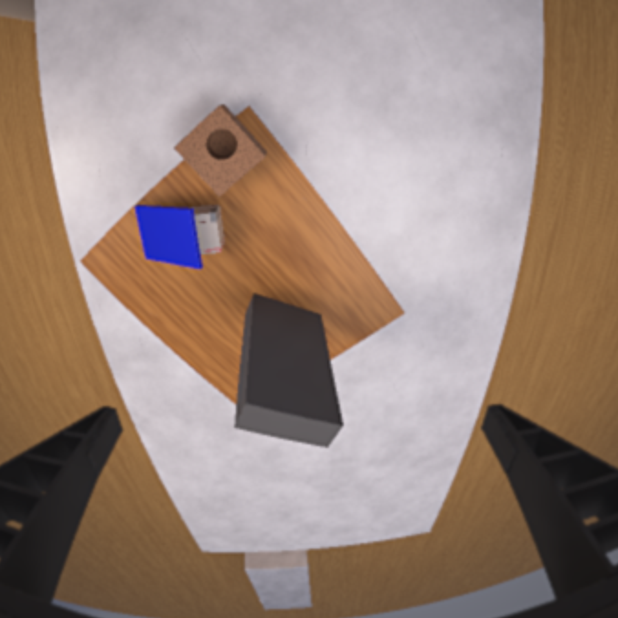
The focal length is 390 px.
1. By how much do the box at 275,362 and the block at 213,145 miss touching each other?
About 0.12 m
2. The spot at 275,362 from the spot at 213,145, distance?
About 0.21 m
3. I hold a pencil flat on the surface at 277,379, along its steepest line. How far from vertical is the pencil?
About 0°
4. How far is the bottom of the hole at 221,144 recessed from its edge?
About 0.02 m
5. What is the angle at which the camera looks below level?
About 58°
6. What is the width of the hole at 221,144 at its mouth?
About 0.03 m
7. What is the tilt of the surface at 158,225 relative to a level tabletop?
About 30°
